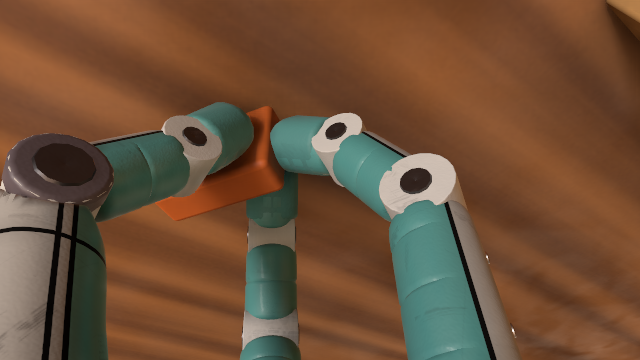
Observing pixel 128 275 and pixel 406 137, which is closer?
pixel 406 137

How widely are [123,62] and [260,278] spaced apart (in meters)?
0.075

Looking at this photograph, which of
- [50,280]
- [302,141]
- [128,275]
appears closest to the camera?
[50,280]

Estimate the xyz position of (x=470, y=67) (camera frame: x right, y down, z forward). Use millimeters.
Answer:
(49, -36, 129)

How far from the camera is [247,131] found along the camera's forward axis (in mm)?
103

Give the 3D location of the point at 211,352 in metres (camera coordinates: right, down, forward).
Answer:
(-0.069, 0.110, 0.256)

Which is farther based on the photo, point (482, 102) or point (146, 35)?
point (482, 102)

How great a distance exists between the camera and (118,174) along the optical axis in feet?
0.232

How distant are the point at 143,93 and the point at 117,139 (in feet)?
0.184

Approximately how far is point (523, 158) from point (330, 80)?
0.086 metres

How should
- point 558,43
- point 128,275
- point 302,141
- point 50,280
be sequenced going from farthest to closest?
point 128,275
point 558,43
point 302,141
point 50,280

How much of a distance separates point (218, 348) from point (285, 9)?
21.6 centimetres

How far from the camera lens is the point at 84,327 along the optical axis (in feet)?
0.169

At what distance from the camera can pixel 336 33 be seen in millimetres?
118

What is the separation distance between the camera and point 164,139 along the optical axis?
0.082m

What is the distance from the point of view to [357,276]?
0.683ft

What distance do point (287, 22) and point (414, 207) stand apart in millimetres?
71

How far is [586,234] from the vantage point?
0.650ft

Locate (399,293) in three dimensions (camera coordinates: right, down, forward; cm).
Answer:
(1.3, 1.9, 6.6)

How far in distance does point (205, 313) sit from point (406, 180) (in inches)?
7.18

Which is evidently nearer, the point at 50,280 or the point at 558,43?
the point at 50,280

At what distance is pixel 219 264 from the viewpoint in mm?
192

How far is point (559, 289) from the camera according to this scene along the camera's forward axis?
0.234 m
